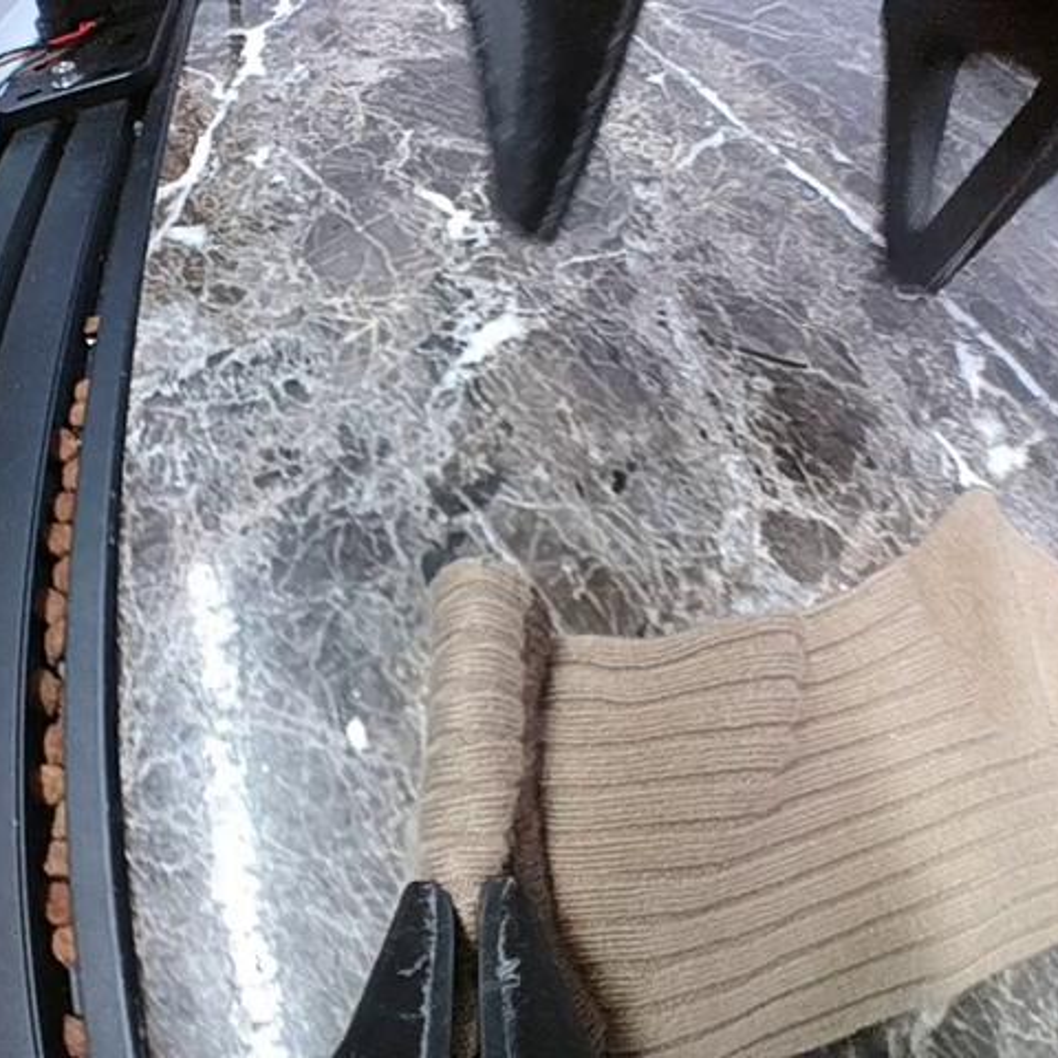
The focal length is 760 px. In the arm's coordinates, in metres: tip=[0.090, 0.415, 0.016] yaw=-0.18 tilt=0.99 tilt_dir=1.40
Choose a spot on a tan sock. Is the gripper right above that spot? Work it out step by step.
Tan sock: pixel (796, 825)
Going straight down, the gripper lands at: (467, 914)
Error right in the picture ≈ 0.052 m
Error up in the picture ≈ 0.010 m
Picture right, in the arm's axes = (cos(yaw), sin(yaw)) = (cos(-0.18), sin(-0.18)) = (0.984, -0.179)
Picture up, in the arm's axes = (-sin(yaw), cos(yaw)) = (0.179, 0.984)
Move = error right × picture right + error up × picture up = 0.052 × (0.984, -0.179) + 0.010 × (0.179, 0.984) = (0.053, 0.001) m
Target = tip + move = (0.090, 0.415) + (0.053, 0.001) = (0.143, 0.416) m
Distance to move = √(0.053² + 0.001²) = 0.053 m
Lined up (within 0.02 m)? 0.053 ≥ 0.02, so no
